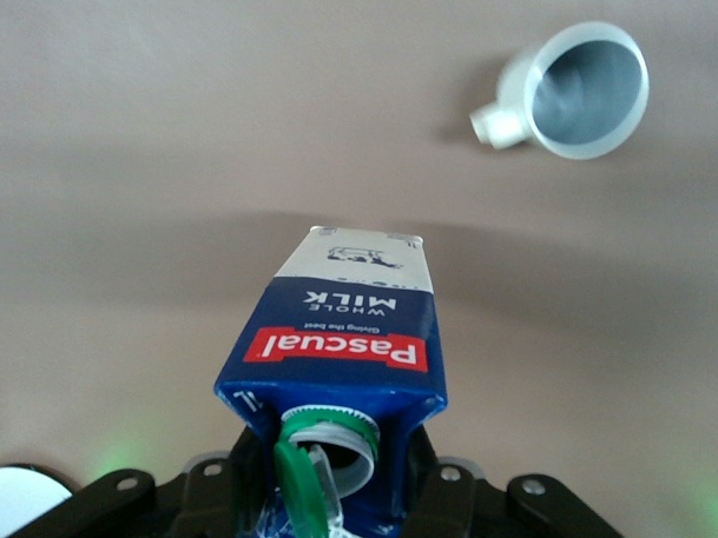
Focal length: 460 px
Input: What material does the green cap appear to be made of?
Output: Green plastic
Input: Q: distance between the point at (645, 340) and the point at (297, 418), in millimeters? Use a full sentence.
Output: The segment joining the point at (645, 340) and the point at (297, 418) has a length of 480 mm.
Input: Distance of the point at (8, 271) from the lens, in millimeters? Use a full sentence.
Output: In this image, the depth of the point at (8, 271) is roughly 475 mm.
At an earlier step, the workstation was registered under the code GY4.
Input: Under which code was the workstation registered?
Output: The workstation was registered under the code GY4.
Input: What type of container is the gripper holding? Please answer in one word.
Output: Carton
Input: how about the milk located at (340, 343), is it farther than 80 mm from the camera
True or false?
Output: True.
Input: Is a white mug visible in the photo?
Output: Yes, a white mug is visible in the photo.
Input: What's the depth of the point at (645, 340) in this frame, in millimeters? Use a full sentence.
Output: The point at (645, 340) appears at a camera distance of 479 mm.
